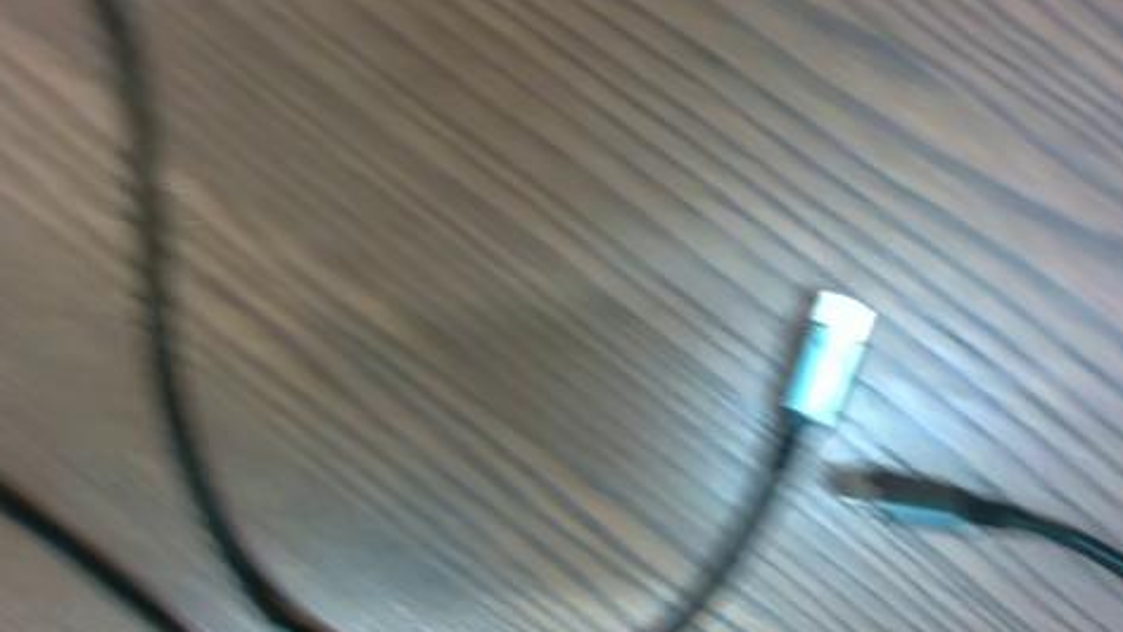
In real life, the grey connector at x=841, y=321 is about 0.03 m long.
